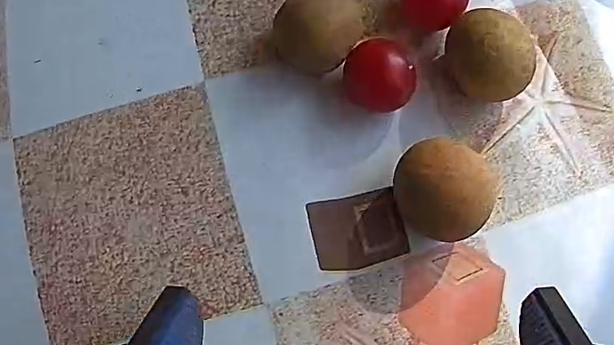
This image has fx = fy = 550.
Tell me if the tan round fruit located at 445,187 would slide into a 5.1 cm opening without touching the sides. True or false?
True

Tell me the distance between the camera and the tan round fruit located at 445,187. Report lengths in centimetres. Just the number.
13.1

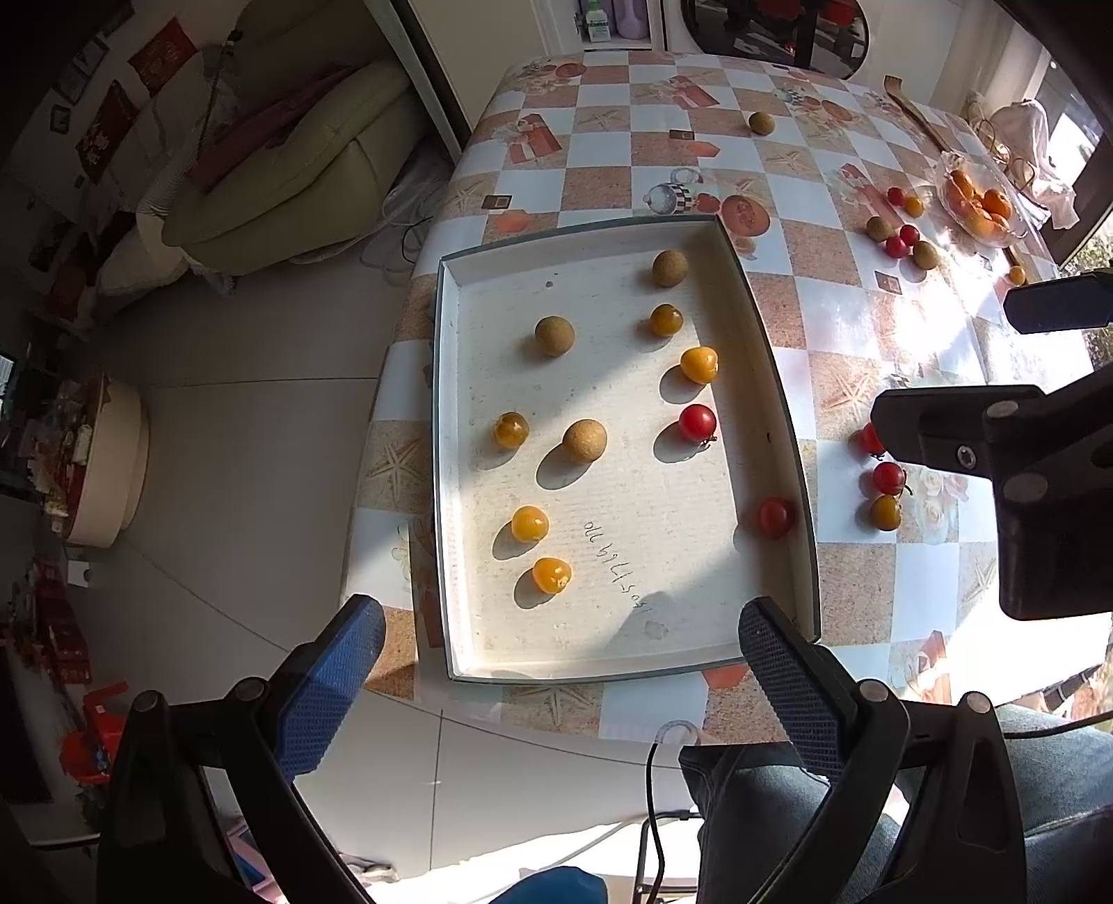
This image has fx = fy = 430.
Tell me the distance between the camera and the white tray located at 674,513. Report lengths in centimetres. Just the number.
24.7

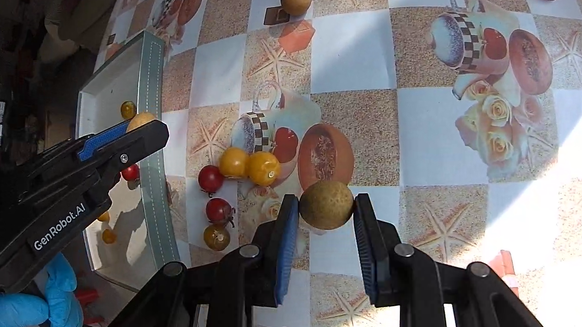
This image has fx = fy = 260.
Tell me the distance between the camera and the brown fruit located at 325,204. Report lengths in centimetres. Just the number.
11.0

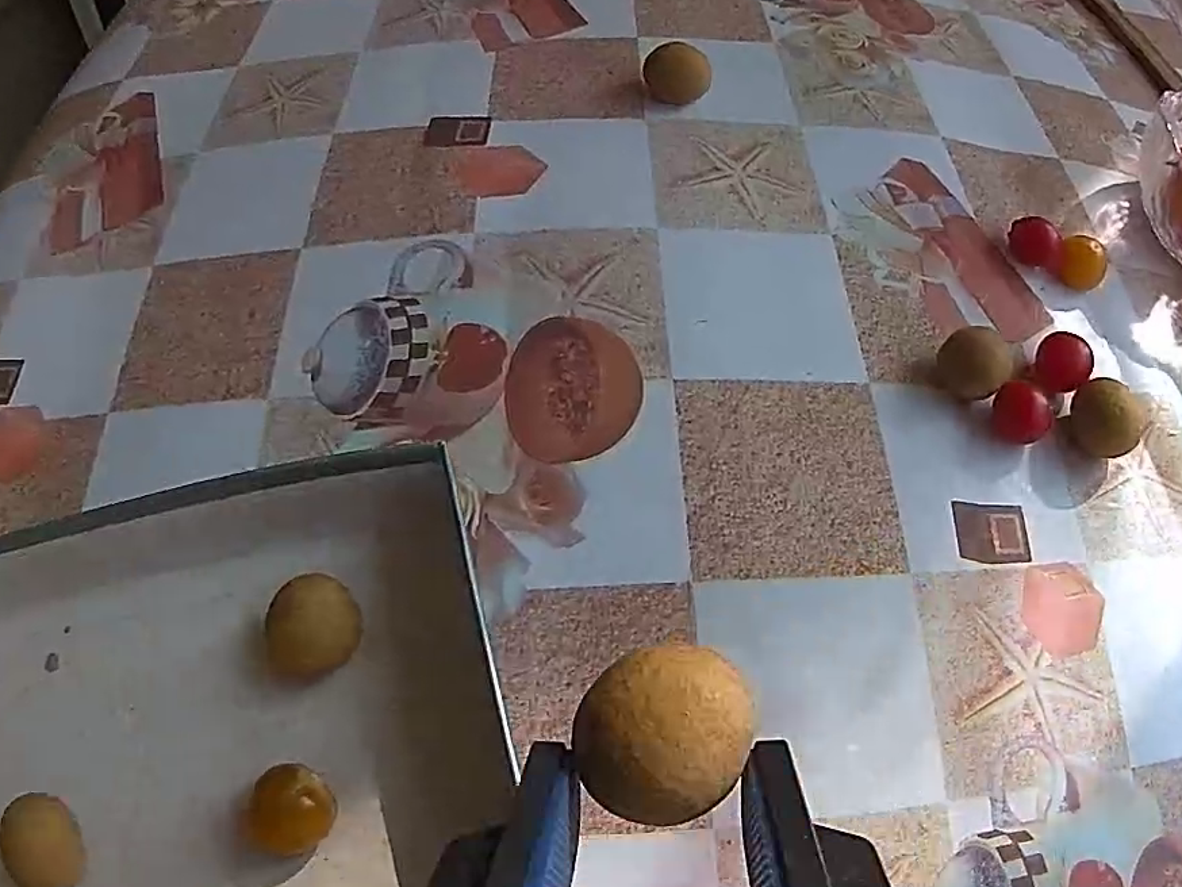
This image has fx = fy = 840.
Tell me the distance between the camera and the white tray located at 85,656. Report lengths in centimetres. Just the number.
19.6

